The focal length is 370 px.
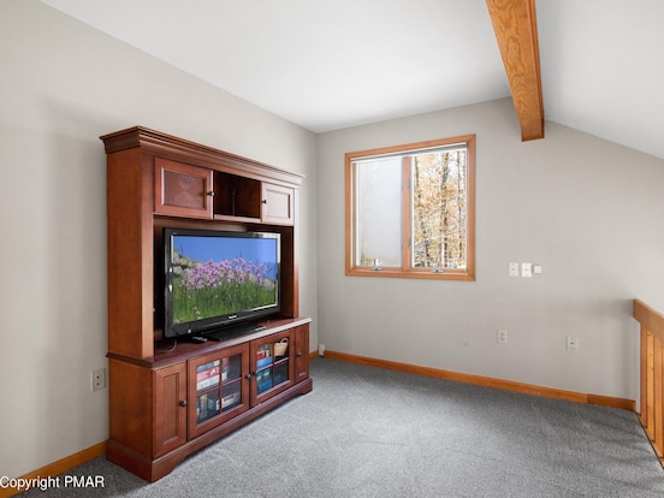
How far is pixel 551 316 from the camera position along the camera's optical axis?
303cm

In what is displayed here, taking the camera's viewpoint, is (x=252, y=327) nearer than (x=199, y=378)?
No

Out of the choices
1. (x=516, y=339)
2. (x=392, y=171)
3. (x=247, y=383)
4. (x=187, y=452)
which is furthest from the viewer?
(x=392, y=171)

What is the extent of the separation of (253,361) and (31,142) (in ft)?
5.98

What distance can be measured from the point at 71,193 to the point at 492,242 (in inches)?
124

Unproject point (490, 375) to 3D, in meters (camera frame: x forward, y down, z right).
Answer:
(3.25, 1.13, 1.41)

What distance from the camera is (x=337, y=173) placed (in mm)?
4049

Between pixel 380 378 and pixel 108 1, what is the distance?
3371 mm

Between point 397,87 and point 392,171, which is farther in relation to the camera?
point 392,171

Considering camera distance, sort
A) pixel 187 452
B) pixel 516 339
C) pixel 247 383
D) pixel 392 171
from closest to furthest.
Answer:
pixel 187 452
pixel 247 383
pixel 516 339
pixel 392 171

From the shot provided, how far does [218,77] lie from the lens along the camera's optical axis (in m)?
2.83

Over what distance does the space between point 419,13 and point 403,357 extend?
9.51 feet

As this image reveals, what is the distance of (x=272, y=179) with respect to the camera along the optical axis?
2910 mm

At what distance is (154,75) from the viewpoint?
8.33 ft

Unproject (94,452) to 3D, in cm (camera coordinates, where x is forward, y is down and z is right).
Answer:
(218, 120, -140)

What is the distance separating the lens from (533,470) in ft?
6.66

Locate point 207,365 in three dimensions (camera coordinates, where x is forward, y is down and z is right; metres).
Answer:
(2.30, 0.72, -0.78)

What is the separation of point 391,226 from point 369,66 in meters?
1.65

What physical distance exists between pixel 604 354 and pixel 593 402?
1.29ft

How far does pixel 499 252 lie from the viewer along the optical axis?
322 centimetres

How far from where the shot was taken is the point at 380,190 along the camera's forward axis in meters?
3.89

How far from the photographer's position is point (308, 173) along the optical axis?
13.4 ft

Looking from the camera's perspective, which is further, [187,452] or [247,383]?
[247,383]
